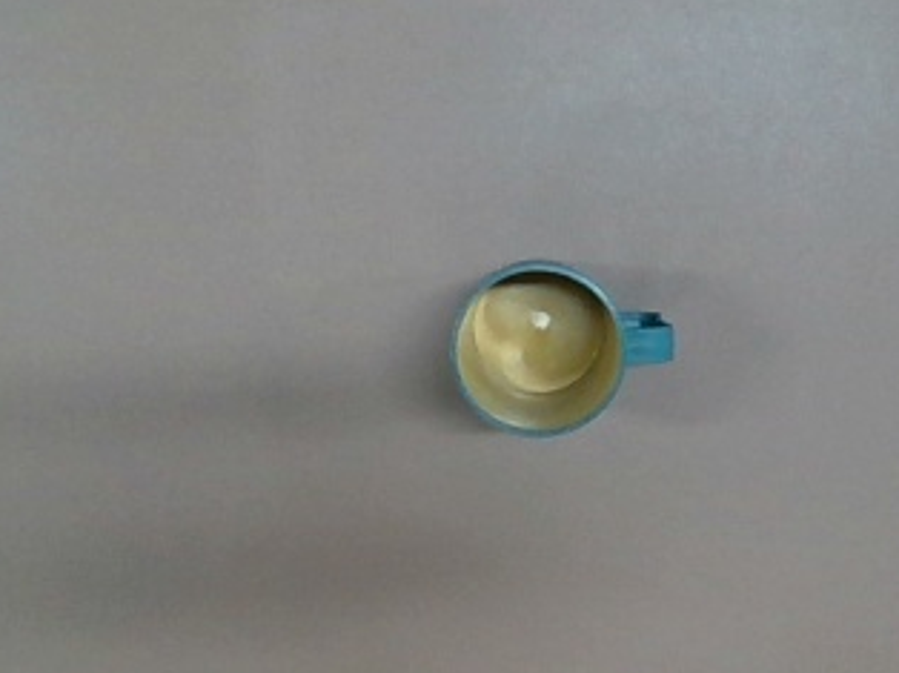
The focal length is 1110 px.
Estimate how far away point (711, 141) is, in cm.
58.6
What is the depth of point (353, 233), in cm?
60.0
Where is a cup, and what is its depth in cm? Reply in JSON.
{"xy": [545, 345], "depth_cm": 59.9}
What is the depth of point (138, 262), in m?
0.60
